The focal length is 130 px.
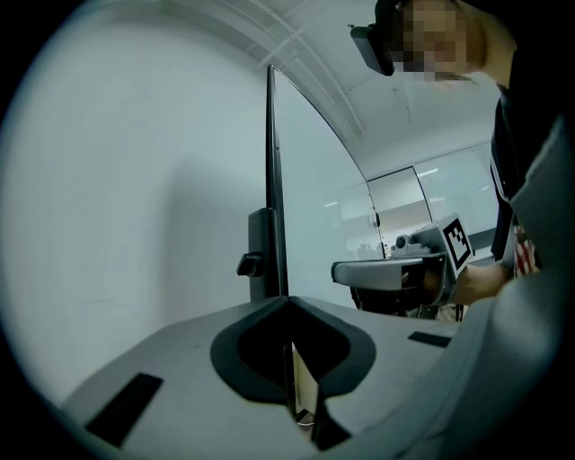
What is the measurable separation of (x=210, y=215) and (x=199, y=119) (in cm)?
42.1

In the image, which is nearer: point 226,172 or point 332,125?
point 226,172

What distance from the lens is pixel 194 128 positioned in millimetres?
394

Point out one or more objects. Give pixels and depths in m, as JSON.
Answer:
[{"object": "knob", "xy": [252, 265], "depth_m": 0.122}]

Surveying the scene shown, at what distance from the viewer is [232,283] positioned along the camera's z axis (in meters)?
0.407

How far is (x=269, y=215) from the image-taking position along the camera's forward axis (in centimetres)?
12.8

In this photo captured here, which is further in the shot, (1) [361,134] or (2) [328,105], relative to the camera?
(1) [361,134]

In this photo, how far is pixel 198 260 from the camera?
0.351m

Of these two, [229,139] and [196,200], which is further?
[229,139]

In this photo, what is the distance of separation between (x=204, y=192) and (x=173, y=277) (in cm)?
27.7

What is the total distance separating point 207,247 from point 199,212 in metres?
0.114

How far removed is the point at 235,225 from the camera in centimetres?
46.4

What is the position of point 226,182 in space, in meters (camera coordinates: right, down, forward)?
(-0.229, -0.174, 0.472)

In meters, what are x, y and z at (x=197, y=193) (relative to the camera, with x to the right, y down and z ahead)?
(-0.293, -0.114, 0.385)

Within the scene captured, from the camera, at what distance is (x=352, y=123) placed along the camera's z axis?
176.4cm

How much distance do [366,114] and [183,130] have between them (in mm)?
2588

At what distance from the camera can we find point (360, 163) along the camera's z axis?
205.8 centimetres

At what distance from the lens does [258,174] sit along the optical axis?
1.941 ft
